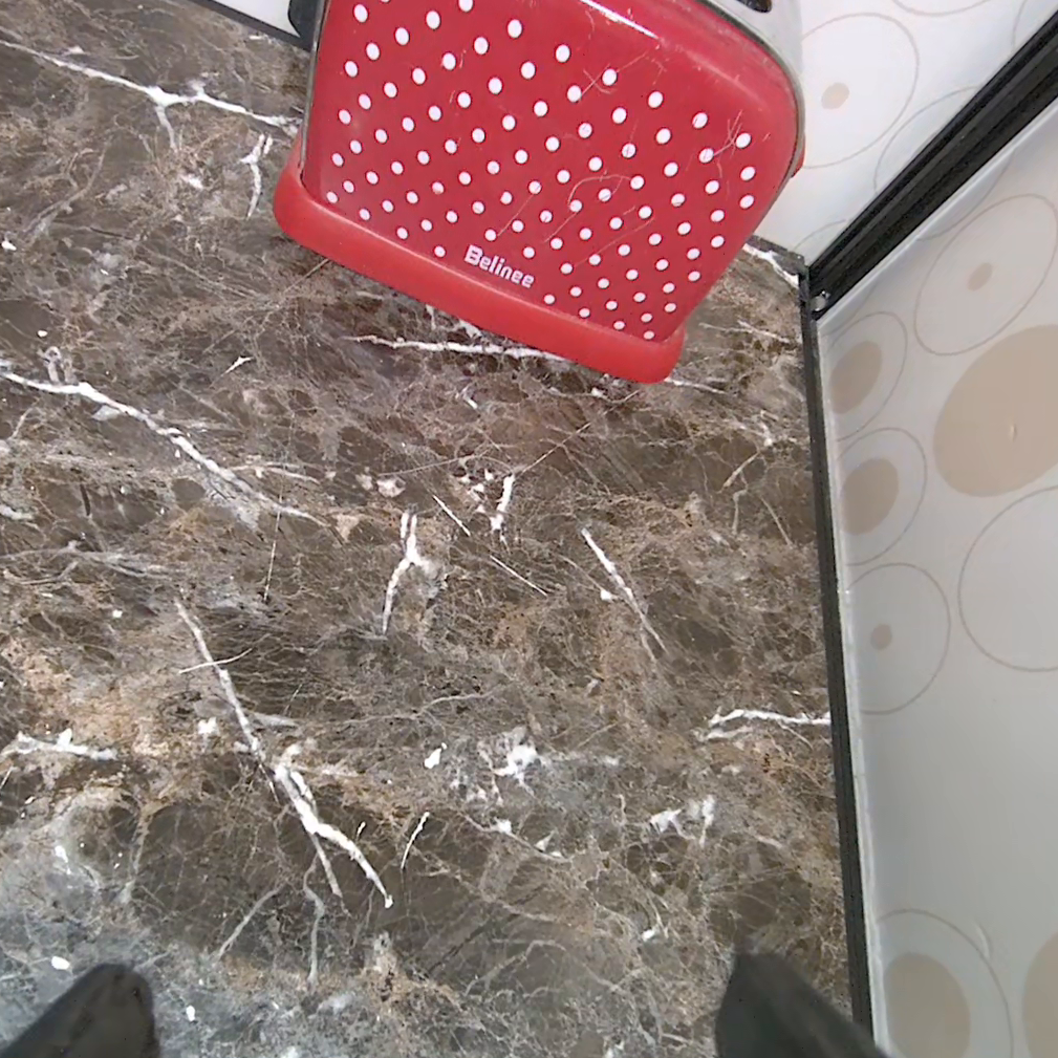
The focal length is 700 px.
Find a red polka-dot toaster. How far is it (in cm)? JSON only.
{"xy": [549, 147], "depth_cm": 35.7}
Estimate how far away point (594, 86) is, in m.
0.331
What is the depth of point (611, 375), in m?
0.475
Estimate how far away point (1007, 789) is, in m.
0.405
